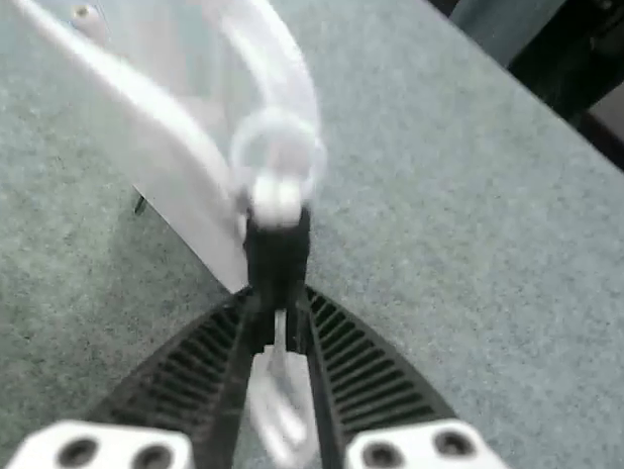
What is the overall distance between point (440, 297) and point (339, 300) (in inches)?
2.88

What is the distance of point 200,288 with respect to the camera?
0.27m

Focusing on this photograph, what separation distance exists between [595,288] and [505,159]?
12.1cm

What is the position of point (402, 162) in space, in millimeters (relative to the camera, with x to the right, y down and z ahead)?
(70, -56, 354)

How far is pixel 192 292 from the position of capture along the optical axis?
0.892ft

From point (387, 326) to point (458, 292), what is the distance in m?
0.06

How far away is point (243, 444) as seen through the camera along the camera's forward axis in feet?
0.81

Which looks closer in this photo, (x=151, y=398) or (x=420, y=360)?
(x=151, y=398)

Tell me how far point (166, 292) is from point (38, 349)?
0.225 feet

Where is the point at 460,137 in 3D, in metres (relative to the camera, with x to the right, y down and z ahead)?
(0.123, -0.080, 0.381)

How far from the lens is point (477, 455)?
0.241 feet

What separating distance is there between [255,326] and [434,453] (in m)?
0.06

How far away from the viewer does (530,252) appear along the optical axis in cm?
35.2

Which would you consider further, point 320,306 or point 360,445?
point 320,306

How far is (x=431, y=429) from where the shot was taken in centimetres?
7.8

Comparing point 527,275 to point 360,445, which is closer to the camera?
point 360,445

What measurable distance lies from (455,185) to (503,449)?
0.606 ft

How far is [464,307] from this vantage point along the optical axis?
317mm

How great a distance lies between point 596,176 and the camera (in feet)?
1.33

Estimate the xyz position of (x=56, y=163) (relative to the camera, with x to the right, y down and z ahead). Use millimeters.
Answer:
(-157, -44, 280)

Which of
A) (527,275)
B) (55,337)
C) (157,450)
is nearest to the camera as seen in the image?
(157,450)

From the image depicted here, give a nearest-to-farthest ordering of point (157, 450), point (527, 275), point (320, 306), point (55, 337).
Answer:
point (157, 450) < point (320, 306) < point (55, 337) < point (527, 275)

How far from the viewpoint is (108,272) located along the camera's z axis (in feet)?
0.87
